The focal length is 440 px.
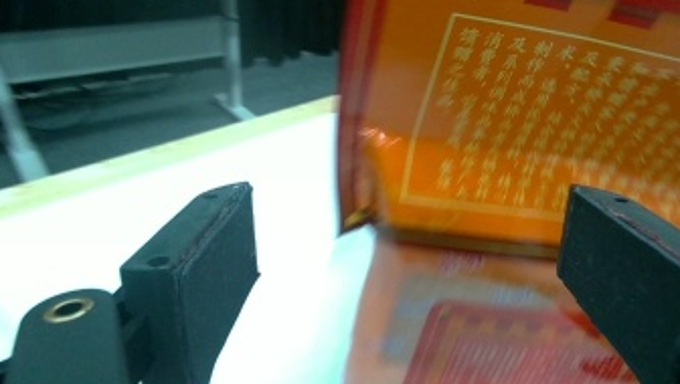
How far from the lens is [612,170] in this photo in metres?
0.126

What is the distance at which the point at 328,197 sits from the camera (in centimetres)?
40.9

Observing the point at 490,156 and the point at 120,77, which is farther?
the point at 120,77

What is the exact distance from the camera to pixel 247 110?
1.935 metres

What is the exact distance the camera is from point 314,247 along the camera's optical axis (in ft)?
1.164

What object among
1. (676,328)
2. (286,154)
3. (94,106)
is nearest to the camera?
(676,328)

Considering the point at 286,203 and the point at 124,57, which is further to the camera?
the point at 124,57

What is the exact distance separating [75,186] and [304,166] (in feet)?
0.656

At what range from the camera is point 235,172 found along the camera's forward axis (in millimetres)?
423

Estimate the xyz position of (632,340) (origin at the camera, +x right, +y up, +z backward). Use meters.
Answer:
(0.052, -0.027, -0.075)

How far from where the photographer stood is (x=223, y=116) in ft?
6.112

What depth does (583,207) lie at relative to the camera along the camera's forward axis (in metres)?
0.089

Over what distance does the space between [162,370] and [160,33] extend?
1.742 meters

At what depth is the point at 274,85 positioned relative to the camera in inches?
85.32

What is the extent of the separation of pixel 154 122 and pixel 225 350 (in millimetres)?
1661

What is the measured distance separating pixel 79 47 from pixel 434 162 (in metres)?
1.638

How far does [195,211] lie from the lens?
84 mm

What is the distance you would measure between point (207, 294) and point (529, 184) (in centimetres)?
10.0

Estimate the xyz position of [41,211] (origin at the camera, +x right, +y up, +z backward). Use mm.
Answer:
(-234, -15, -359)

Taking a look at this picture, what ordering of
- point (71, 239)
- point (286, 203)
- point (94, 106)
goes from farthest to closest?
point (94, 106) > point (286, 203) > point (71, 239)

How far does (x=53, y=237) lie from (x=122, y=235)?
4.7 cm

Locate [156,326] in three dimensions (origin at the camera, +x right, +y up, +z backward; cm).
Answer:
(-2.7, -2.0, -6.7)

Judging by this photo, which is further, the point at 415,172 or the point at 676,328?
the point at 415,172
